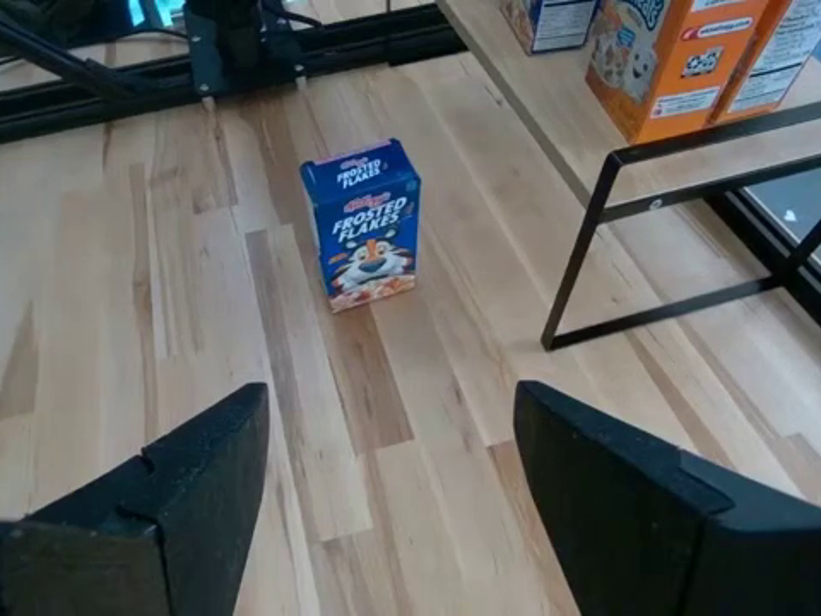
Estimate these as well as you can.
Estimate how much forward motion is left before the fingertips come level with the blue cereal box @ [360, 182]. (in centimetres) Answer in JSON.
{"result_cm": 27.0}
Estimate how much forward motion is left before the fingertips come level with the orange box @ [671, 43]. (in centimetres) Answer in JSON.
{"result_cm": 20.8}
does the gripper need to shift left to line up with the orange box @ [671, 43]
Answer in JSON.
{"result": false}
